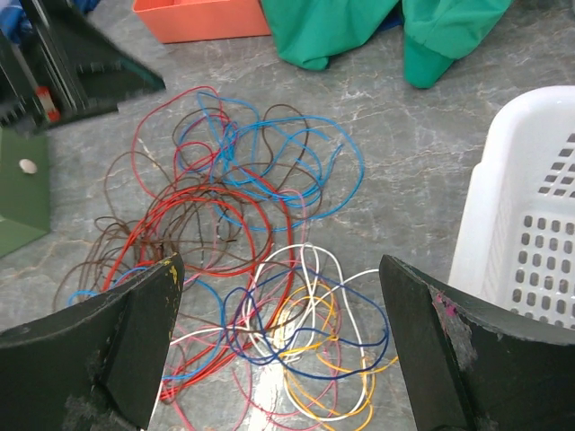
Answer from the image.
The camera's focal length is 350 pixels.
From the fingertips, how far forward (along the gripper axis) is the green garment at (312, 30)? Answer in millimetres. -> Roughly 327 millimetres
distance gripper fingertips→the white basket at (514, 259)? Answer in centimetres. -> Roughly 22.6 centimetres
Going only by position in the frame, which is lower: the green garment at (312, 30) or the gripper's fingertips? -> The gripper's fingertips
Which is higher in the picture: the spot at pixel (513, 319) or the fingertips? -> The fingertips
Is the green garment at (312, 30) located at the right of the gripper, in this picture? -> Yes
